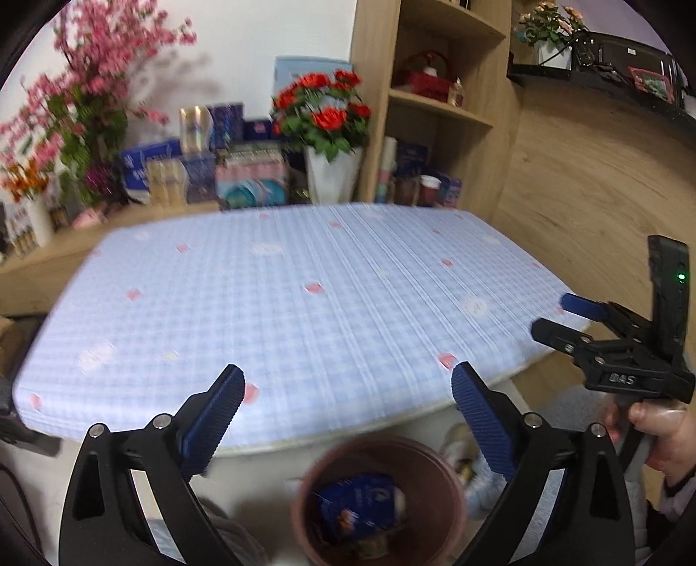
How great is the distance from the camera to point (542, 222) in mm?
698

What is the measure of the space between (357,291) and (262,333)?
16.6cm

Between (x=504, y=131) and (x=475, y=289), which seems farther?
(x=504, y=131)

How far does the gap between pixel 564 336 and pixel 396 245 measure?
0.458 m

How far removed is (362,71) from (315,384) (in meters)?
0.892

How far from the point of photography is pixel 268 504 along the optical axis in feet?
1.618

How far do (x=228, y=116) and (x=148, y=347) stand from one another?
0.729 meters

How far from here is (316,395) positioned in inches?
10.78

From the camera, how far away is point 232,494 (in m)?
0.495

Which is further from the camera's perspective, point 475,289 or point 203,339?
point 475,289

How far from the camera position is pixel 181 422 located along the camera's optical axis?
2.64 inches

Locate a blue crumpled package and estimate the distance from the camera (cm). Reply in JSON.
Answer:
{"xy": [357, 507], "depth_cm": 37.6}

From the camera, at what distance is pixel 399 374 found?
12.08 inches

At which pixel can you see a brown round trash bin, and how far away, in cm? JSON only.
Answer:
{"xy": [379, 501], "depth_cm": 39.1}

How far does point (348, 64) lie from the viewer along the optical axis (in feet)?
2.290

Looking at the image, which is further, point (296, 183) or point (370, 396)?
point (296, 183)

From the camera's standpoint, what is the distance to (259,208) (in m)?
0.687

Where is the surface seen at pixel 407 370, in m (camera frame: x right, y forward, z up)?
(0.076, 0.313, -0.100)

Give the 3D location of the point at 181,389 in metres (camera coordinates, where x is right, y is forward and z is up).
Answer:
(-0.187, 0.248, -0.113)
